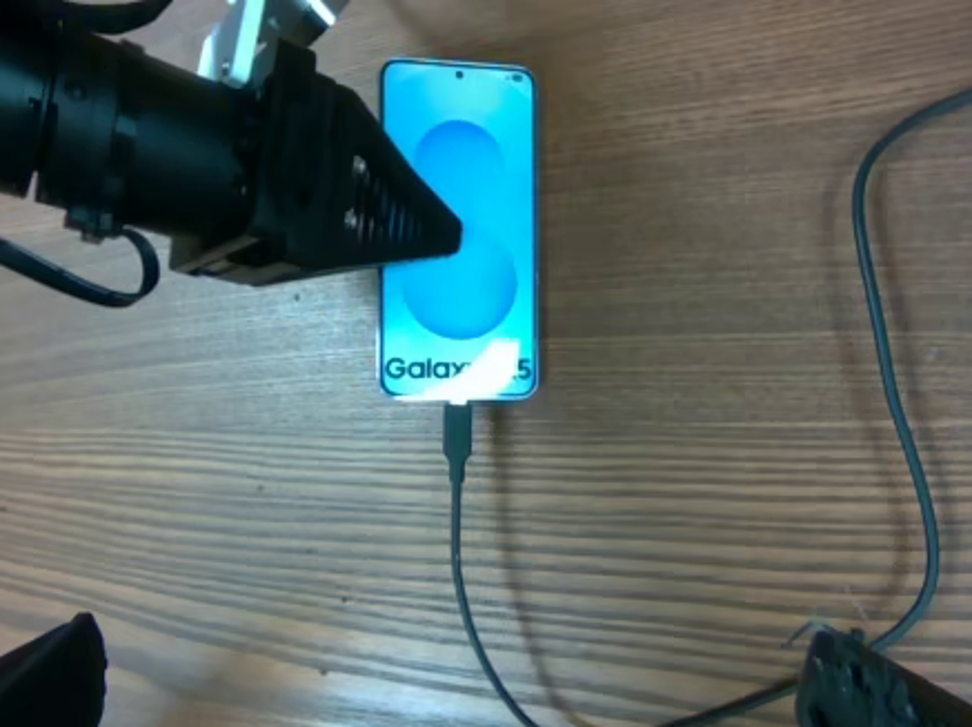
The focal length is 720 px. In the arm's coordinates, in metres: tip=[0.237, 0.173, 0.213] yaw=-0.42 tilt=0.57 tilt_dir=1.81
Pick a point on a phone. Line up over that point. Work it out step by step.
Phone: at (457, 343)
Spot straight below the gripper: (649, 490)
Offset right in the image ≈ -0.080 m
Offset up in the image ≈ 0.062 m
Image right, in the arm's axes = (cos(yaw), sin(yaw)) = (cos(-0.42), sin(-0.42)) = (0.913, -0.408)
Image up, in the arm's axes = (-sin(yaw), cos(yaw)) = (0.408, 0.913)
Move = offset right × image right + offset up × image up = -0.080 × (0.913, -0.408) + 0.062 × (0.408, 0.913) = (-0.048, 0.089) m
Goal = tip + move = (0.237, 0.173) + (-0.048, 0.089) = (0.189, 0.262) m
Length of the move = √((-0.048)² + 0.089²) = 0.101 m
Already lined up (within 0.02 m)? 0.101 ≥ 0.02, so no
